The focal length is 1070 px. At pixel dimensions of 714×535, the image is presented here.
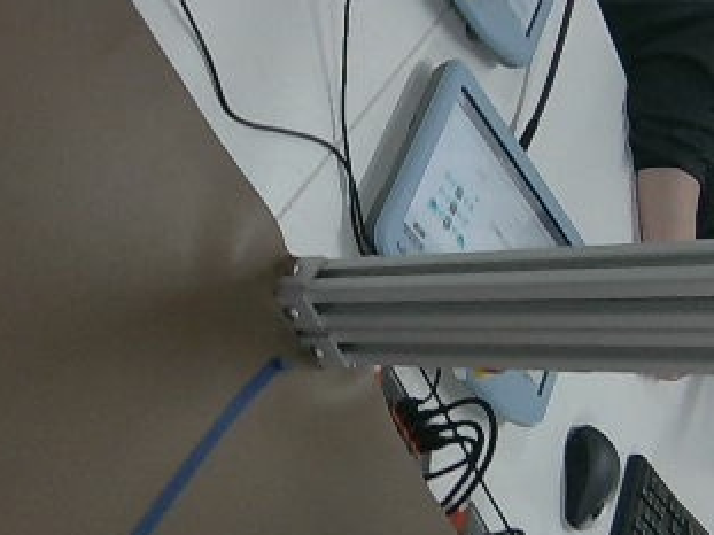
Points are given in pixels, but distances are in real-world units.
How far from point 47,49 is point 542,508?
733 millimetres

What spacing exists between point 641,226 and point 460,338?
0.765 meters

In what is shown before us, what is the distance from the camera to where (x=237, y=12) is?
75.1cm

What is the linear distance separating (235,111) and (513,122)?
1.259 ft

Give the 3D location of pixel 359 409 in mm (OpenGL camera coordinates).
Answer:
(1, -89, -668)

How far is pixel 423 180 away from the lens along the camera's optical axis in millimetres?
873

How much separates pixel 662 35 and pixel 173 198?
943 mm

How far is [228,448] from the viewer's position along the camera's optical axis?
0.581 metres

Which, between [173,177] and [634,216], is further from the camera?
[634,216]

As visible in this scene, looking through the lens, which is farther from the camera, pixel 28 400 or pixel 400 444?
pixel 400 444

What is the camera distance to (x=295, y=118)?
0.795 m

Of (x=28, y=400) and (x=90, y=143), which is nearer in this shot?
(x=28, y=400)

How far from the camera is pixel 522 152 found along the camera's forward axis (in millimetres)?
986

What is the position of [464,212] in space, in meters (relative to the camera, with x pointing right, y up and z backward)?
(0.093, 0.048, -0.916)

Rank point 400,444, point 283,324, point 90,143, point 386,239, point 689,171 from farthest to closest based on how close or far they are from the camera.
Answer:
point 689,171, point 386,239, point 400,444, point 283,324, point 90,143

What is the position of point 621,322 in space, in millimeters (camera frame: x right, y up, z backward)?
(120, -25, -488)

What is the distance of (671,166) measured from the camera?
124.2cm

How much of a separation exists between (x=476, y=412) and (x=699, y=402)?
0.544 meters

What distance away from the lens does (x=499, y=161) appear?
0.966 m

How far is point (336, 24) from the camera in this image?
840 millimetres

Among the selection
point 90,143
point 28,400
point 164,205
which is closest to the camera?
point 28,400

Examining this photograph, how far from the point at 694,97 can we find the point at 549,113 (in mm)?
240

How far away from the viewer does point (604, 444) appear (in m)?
1.111
